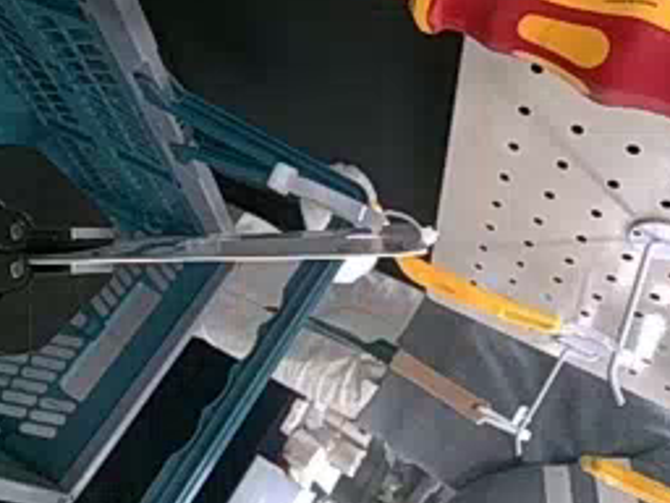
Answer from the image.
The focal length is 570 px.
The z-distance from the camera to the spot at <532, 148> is 32.1 cm.
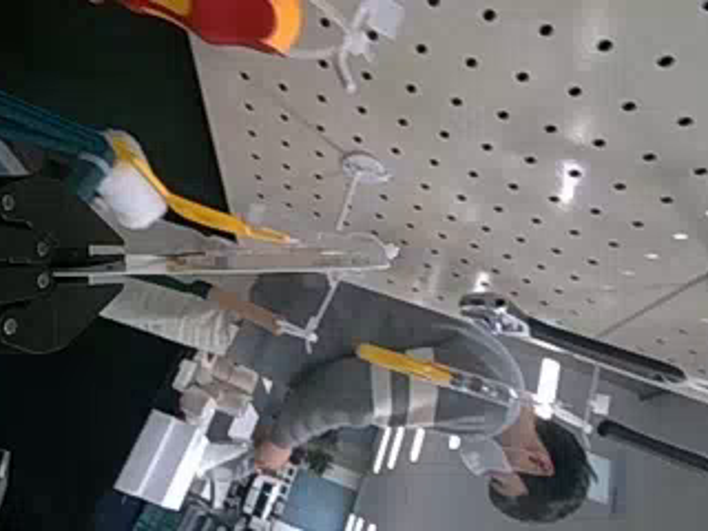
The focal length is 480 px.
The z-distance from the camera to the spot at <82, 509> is 106.8 cm.
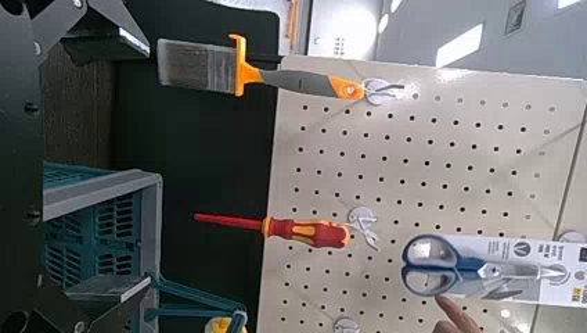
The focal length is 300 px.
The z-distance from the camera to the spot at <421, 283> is 35.4 cm.
